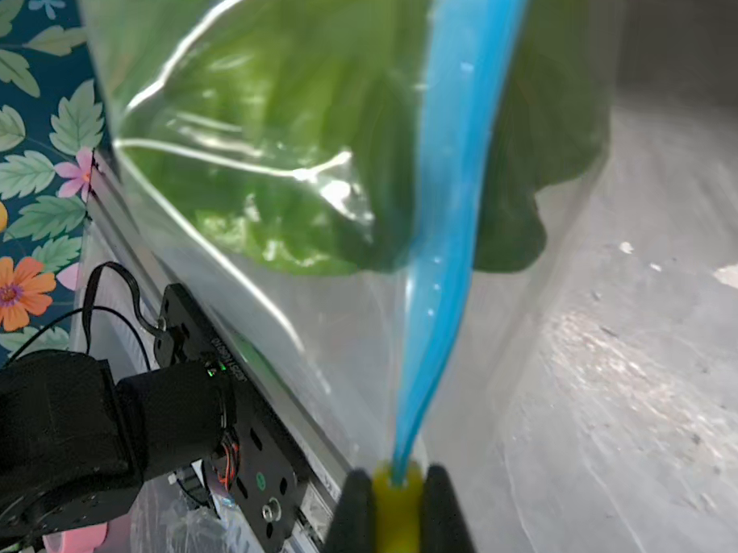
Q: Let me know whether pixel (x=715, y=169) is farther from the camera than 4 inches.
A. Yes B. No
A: A
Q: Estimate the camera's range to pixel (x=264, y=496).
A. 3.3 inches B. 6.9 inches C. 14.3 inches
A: C
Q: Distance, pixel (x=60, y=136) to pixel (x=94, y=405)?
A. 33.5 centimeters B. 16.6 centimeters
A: A
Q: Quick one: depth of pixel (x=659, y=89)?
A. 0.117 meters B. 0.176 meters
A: B
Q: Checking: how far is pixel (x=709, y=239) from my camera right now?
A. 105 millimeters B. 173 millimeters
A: B
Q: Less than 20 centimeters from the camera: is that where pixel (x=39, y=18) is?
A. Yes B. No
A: B
